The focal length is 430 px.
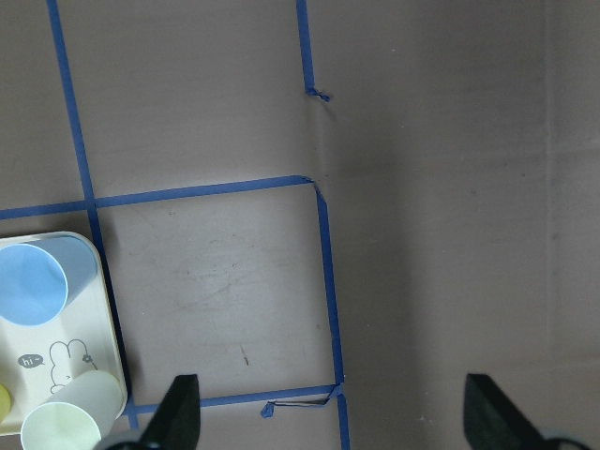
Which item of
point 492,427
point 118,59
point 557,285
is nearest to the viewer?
point 492,427

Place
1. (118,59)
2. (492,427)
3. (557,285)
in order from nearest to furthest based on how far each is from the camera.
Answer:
1. (492,427)
2. (118,59)
3. (557,285)

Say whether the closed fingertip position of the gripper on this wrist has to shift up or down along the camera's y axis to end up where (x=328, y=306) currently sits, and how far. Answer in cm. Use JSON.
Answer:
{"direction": "down", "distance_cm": 2.9}

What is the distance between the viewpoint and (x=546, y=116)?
44.3cm

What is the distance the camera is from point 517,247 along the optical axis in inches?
18.40

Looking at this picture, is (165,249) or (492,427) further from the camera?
(165,249)

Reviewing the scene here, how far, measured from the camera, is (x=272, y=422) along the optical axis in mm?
500

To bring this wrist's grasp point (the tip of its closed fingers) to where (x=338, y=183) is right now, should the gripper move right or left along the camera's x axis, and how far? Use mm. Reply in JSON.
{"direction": "right", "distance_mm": 26}

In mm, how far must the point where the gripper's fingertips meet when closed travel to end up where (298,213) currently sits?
306

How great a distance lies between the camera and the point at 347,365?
0.489 meters

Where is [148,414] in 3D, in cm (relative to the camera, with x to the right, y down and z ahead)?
(-17.6, 21.5, 49.7)

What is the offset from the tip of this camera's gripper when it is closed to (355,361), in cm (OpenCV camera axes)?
(4.8, 9.4, 32.8)

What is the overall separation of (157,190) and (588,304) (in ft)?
1.590

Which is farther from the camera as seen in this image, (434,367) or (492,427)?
(434,367)

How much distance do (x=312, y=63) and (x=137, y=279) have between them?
0.956ft

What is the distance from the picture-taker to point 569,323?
1.587 ft

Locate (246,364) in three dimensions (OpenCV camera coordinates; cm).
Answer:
(-6.3, 15.4, 48.7)

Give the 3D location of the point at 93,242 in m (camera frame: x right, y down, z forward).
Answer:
(-0.222, 0.016, 0.462)

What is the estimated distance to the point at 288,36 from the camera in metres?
0.427

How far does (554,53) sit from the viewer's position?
433 mm

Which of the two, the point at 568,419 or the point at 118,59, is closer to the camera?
the point at 118,59

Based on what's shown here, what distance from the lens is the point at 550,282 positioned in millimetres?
475

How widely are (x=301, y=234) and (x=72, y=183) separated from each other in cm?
24.3

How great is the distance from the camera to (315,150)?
446mm

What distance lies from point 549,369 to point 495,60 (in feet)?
1.135

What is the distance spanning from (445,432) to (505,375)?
0.096 m

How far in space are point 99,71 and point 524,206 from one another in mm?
456
